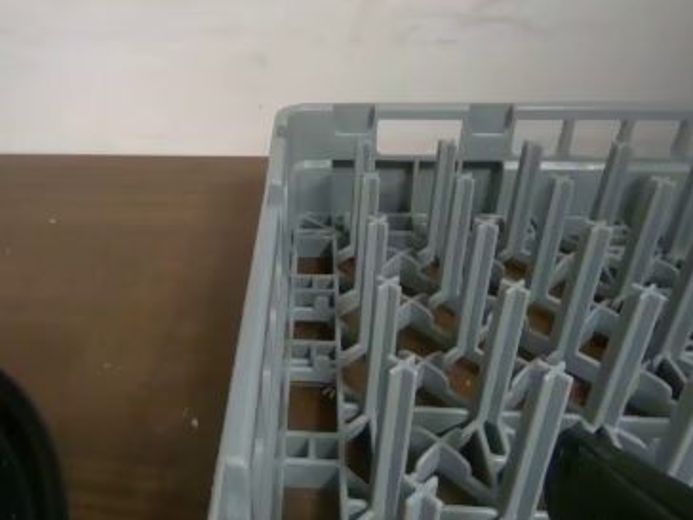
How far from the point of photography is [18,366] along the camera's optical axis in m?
0.344

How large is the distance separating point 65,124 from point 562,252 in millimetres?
472

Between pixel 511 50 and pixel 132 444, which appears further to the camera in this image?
pixel 511 50

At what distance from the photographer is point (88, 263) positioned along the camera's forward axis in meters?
0.439

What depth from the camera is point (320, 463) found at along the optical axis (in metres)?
0.284

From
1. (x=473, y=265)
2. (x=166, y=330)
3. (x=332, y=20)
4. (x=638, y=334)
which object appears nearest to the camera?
(x=638, y=334)

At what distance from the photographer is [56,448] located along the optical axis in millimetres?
273

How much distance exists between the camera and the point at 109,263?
0.441 metres

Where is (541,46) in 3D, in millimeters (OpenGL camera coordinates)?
(168, 187, -568)

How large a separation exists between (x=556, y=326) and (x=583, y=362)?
0.022m

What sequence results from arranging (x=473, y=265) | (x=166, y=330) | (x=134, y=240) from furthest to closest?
(x=134, y=240)
(x=166, y=330)
(x=473, y=265)

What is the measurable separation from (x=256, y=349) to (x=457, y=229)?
200 mm

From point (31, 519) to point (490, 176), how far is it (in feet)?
1.211

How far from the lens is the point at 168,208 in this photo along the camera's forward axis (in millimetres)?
518

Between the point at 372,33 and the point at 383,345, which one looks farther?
the point at 372,33

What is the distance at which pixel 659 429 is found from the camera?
1.043 ft

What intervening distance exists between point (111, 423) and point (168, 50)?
1.233 ft

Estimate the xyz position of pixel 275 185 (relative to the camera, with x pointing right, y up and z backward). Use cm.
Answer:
(-3.9, 4.0, -32.7)

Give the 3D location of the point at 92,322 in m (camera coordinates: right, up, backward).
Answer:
(-0.165, -0.041, -0.383)

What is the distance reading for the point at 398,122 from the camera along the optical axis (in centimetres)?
49.7

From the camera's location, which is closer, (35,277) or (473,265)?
(473,265)

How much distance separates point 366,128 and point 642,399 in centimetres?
24.1

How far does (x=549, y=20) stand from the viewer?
1.824ft
